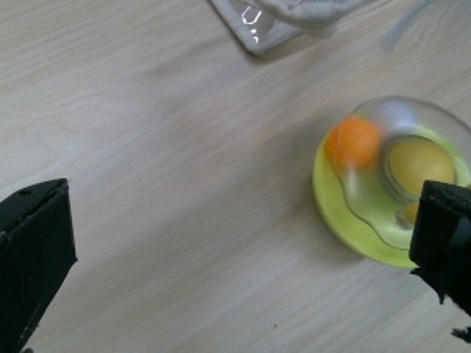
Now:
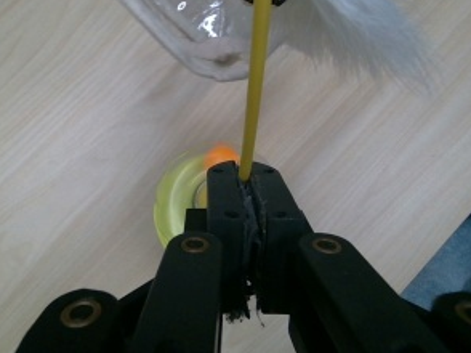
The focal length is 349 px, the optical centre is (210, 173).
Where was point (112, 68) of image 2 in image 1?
[120, 26]
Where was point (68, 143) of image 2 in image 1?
[31, 97]
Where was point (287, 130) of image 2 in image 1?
hidden
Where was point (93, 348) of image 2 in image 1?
on the gripper
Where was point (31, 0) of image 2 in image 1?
out of view
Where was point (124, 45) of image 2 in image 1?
[142, 6]
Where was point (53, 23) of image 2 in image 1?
out of view
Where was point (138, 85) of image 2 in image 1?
[146, 55]
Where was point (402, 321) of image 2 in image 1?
on the gripper
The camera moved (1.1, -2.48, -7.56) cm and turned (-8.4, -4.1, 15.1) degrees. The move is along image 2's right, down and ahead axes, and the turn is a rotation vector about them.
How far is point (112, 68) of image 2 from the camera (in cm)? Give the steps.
In image 1: (120, 26)
Lens distortion: small
Corrected for the turn = (120, 26) rotated by (8.4, 4.1, -15.1) degrees = (97, -7)
Shift in y = -7 - 68 = -75 px
Pixels from centre = -7 - 173 = -180 px
Depth = (focal length · move down - pixels from centre · move ahead) / shift = (349 · (-2.48) - (-180) · (-7.56)) / (-75) = (-865.52 - 1360.8) / (-75) = -2226.32 / (-75) = 29.7 cm
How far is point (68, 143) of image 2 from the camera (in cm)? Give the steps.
In image 1: (31, 97)
Lens distortion: small
Corrected for the turn = (31, 97) rotated by (8.4, 4.1, -15.1) degrees = (36, 93)
Shift in y = 93 - 143 = -50 px
Pixels from centre = 93 - 173 = -80 px
Depth = (focal length · move down - pixels from centre · move ahead) / shift = (349 · (-2.48) - (-80) · (-7.56)) / (-50) = (-865.52 - 604.8) / (-50) = -1470.32 / (-50) = 29.4 cm
